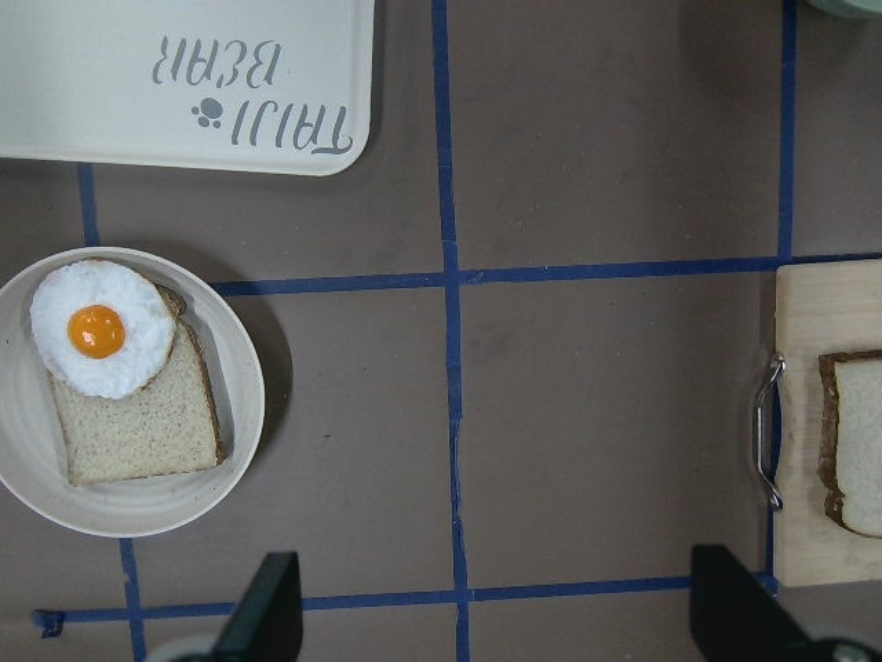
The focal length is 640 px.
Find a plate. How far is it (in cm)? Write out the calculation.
Position in the image: (127, 509)
Endpoints: (132, 250), (132, 535)
Span in the image = 535 - 250 = 285 px
Real span ≈ 19.8 cm
Depth = focal length * real span / span in the image = 640 * 19.8 / 285 = 44.5 cm
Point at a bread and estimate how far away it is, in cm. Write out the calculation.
Position in the image: (849, 469)
Endpoints: (850, 353), (850, 530)
Span in the image = 530 - 353 = 177 px
Real span ≈ 12.7 cm
Depth = focal length * real span / span in the image = 640 * 12.7 / 177 = 45.9 cm
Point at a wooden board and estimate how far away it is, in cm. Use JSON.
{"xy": [828, 309], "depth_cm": 44.4}
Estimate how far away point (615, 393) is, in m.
0.463
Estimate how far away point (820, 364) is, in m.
0.447
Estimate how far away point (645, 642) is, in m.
0.491
